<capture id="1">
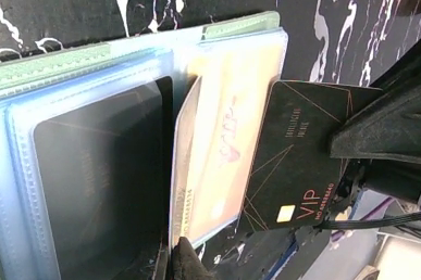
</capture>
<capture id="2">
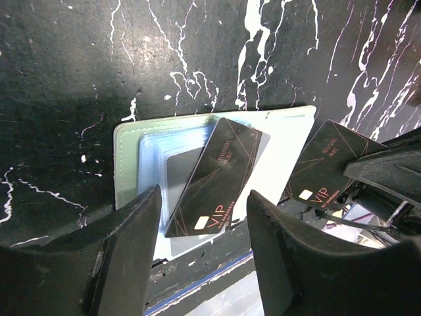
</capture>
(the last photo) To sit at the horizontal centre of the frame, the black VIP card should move left.
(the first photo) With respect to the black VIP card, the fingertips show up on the left side of the frame.
